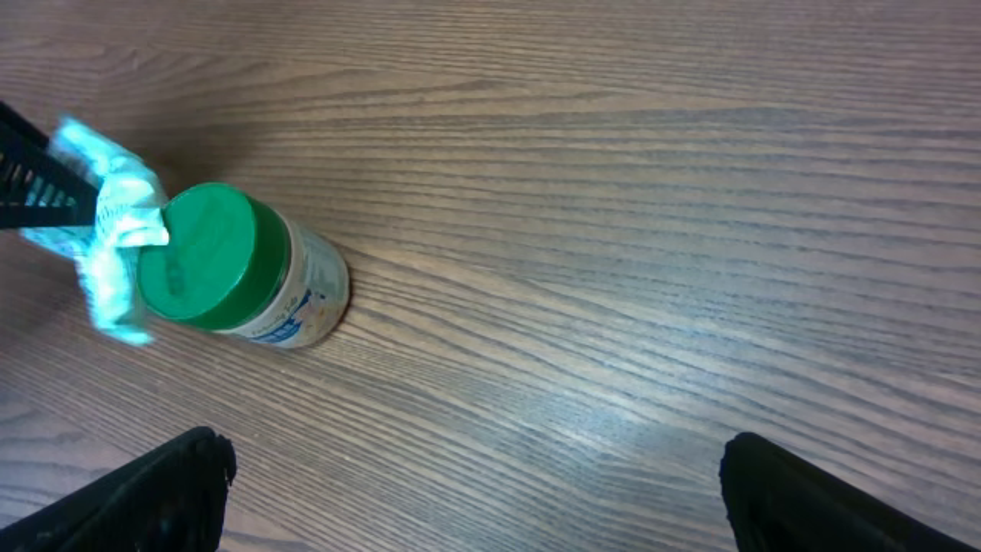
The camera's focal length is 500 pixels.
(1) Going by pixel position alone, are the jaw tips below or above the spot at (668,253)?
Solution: The jaw tips appear below the spot at (668,253) in the frame.
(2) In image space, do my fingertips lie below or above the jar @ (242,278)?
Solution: The fingertips appear below the jar @ (242,278) in the photo.
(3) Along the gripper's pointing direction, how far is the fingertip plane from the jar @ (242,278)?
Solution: About 12.1 centimeters, forward only.
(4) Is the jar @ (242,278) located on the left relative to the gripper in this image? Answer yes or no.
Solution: yes
